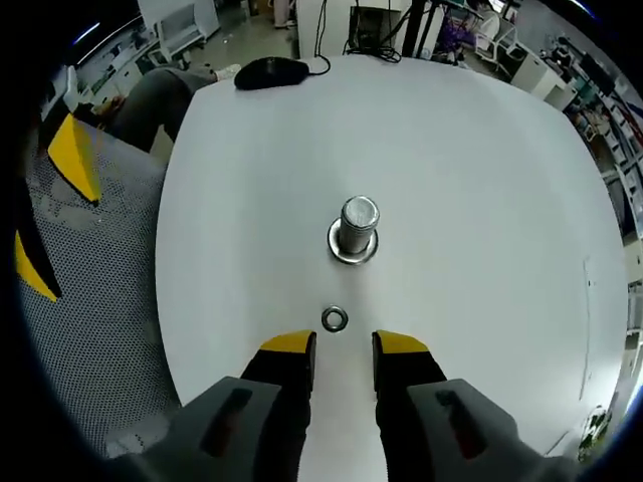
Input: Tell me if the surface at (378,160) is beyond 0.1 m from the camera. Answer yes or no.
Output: yes
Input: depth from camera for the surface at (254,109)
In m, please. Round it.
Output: ~0.22 m
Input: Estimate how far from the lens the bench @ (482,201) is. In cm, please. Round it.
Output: ~18 cm
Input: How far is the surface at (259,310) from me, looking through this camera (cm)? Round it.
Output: ~15 cm
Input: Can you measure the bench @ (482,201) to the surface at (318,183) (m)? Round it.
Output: ~0.17 m
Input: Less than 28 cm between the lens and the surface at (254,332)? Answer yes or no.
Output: yes
